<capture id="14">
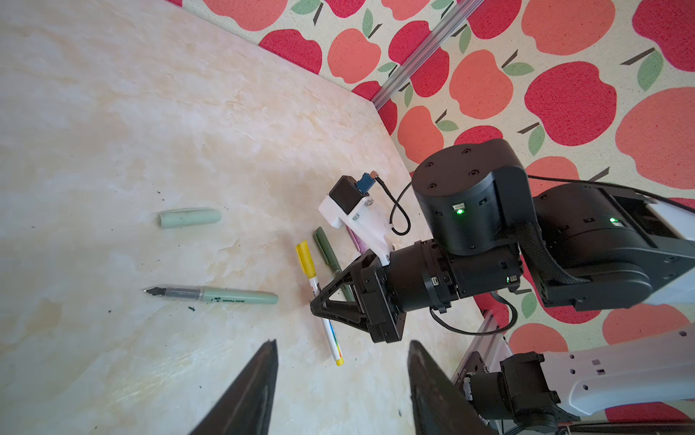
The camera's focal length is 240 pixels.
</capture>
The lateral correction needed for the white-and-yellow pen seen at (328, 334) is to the left.
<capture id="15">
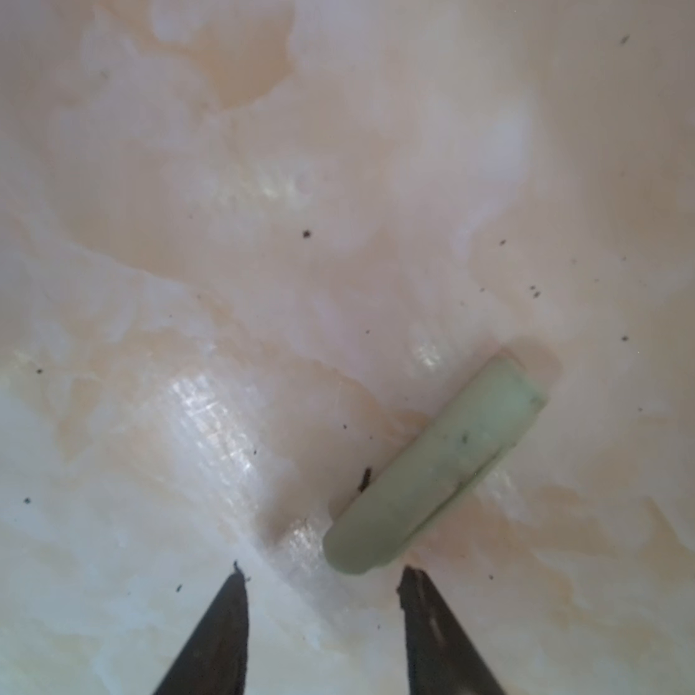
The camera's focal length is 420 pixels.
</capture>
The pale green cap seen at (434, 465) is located 1.5 in from the end effector's fingertips.
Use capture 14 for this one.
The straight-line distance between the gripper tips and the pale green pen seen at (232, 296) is 7.6 in.
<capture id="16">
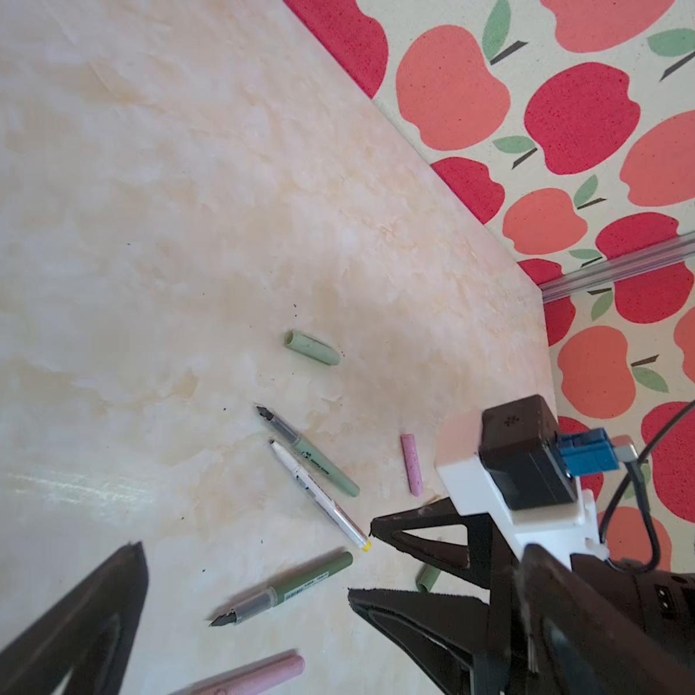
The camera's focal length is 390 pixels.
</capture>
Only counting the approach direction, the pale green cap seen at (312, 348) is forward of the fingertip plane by 9.5 in.
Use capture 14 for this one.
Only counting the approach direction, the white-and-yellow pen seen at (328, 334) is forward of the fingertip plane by 5.5 in.
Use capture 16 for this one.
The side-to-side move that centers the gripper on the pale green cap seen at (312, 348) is 0.5 in to the left.
